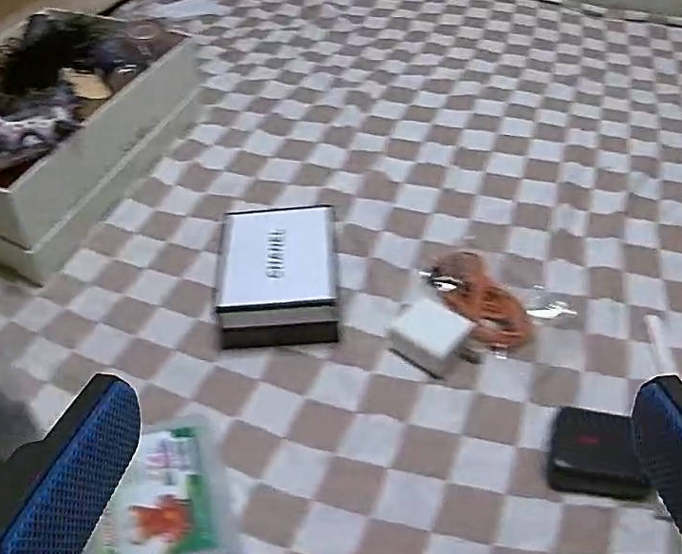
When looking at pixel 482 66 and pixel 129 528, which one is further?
pixel 482 66

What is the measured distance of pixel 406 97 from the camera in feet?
2.184

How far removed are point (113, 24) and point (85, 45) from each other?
0.044m

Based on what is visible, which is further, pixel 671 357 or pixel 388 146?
pixel 388 146

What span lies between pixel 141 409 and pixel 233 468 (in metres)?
0.085

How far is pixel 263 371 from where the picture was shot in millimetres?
420

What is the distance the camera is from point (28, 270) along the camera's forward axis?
1.561 feet

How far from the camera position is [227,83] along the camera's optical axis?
0.705 meters

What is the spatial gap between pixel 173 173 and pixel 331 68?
265 mm

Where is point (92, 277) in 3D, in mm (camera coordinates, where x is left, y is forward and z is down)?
(220, 489, 5)

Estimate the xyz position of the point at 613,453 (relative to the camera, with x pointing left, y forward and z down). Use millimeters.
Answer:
(-168, 332, 116)

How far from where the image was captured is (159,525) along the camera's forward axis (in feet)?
0.891

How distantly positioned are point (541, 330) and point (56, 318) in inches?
15.42

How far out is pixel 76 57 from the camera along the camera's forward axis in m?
0.539

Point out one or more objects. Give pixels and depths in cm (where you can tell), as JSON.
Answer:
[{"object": "green-labelled clear box", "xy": [170, 507]}, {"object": "black case", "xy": [597, 450], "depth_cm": 33.5}, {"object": "white charger", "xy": [429, 338], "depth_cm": 40.2}, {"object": "orange cable", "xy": [479, 288]}, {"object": "white drawer", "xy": [117, 139], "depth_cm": 52.2}]

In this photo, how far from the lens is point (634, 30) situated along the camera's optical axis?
77.7 centimetres

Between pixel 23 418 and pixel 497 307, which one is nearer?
pixel 23 418

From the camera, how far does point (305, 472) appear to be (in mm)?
359
